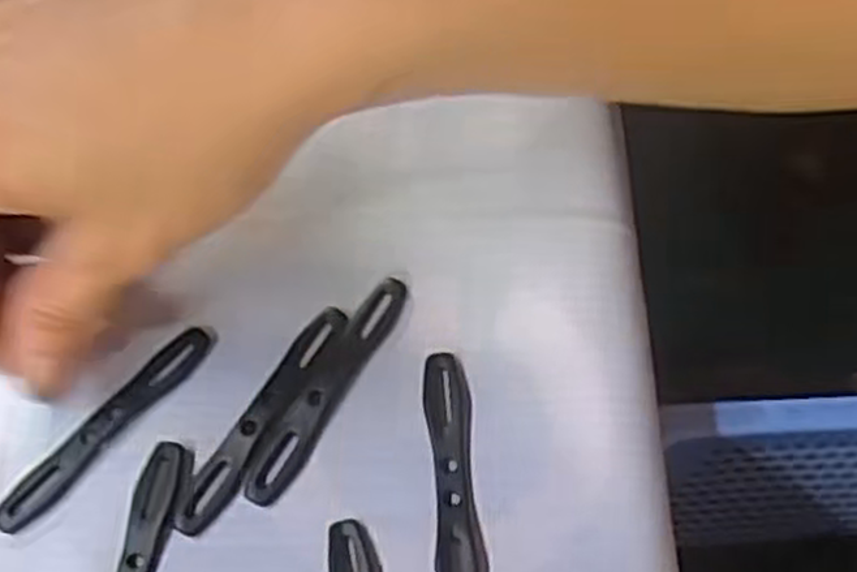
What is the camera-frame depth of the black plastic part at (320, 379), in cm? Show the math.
Edges: (397, 279), (252, 503)
Real span parallel to the image plane ≈ 7.0 cm
Span in the image = √((397 − 252)² + (503 − 279)²) = 267 px
Focal length ≈ 1010 px
Distance = focal length × real span / span in the image = 1010 × 7.0 / 267 = 26.5 cm
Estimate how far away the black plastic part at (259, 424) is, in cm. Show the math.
Edges: (343, 312), (179, 533)
Real span parallel to the image plane ≈ 7.1 cm
Span in the image = √((343 − 179)² + (533 − 312)²) = 275 px
Distance = focal length × real span / span in the image = 1010 × 7.1 / 275 = 26.1 cm
